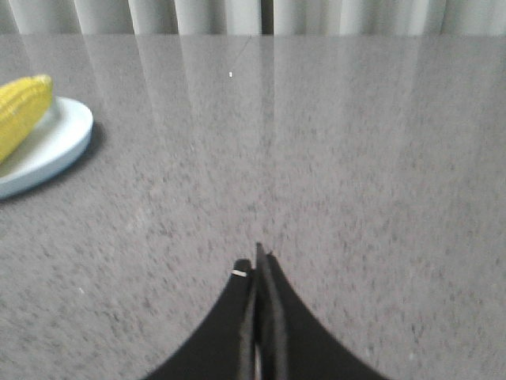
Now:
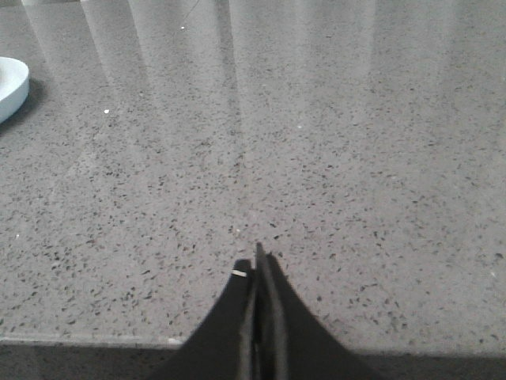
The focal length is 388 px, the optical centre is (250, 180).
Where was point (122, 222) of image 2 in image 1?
[174, 286]
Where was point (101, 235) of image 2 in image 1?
[155, 299]
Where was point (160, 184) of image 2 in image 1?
[210, 249]
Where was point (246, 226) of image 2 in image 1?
hidden
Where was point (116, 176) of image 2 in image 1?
[169, 236]
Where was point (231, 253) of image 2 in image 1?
hidden
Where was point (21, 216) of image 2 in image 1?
[84, 270]
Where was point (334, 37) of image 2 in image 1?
[376, 98]
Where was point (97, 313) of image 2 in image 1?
out of view
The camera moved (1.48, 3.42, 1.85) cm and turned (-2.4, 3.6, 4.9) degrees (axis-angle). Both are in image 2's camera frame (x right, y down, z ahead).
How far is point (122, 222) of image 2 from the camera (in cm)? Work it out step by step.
In image 1: (174, 286)
Lens distortion: small
Corrected for the turn = (174, 286) rotated by (2.4, -3.6, -4.9) degrees = (158, 277)
Shift in y = 277 − 222 = 55 px
Pixels from centre = 277 − 180 = 97 px
Depth = (focal length × move down − pixels from centre × move ahead) ÷ shift = (388 × 3.42 − 97 × 1.85) ÷ 55 = (1326.96 − 179.45) ÷ 55 = 1147.51 ÷ 55 = 20.9 cm
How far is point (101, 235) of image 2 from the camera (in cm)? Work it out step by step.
In image 1: (155, 299)
Lens distortion: small
Corrected for the turn = (155, 299) rotated by (2.4, -3.6, -4.9) degrees = (140, 292)
Shift in y = 292 − 235 = 57 px
Pixels from centre = 292 − 180 = 112 px
Depth = (focal length × move down − pixels from centre × move ahead) ÷ shift = (388 × 3.42 − 112 × 1.85) ÷ 57 = (1326.96 − 207.2) ÷ 57 = 1119.76 ÷ 57 = 19.6 cm
